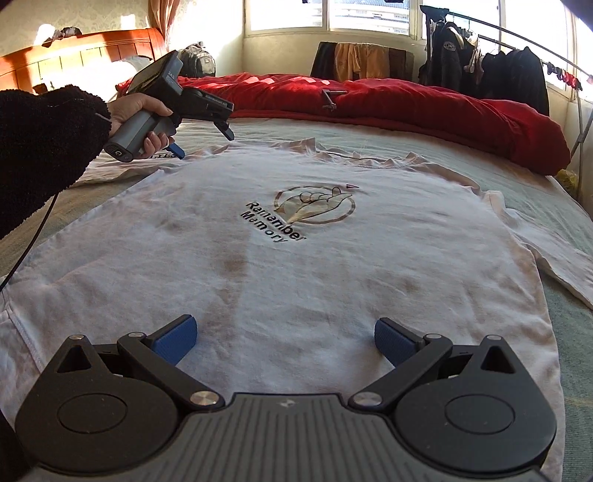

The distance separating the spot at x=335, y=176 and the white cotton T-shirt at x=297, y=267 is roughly 0.182 metres.
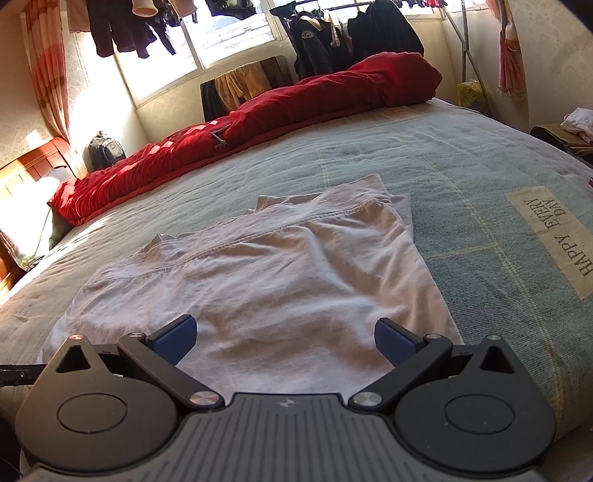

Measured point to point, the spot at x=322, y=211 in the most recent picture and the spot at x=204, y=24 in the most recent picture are 2.680 metres apart.
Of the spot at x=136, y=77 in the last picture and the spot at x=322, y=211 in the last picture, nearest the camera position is the spot at x=322, y=211 in the last picture.
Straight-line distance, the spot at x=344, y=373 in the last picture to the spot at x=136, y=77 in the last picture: 3.101 metres.
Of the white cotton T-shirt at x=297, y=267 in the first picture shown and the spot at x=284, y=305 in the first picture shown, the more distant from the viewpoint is the white cotton T-shirt at x=297, y=267 in the first picture shown.
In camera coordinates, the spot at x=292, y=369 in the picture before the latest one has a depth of 0.129 metres.
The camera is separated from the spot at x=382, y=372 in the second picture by 0.146 metres.
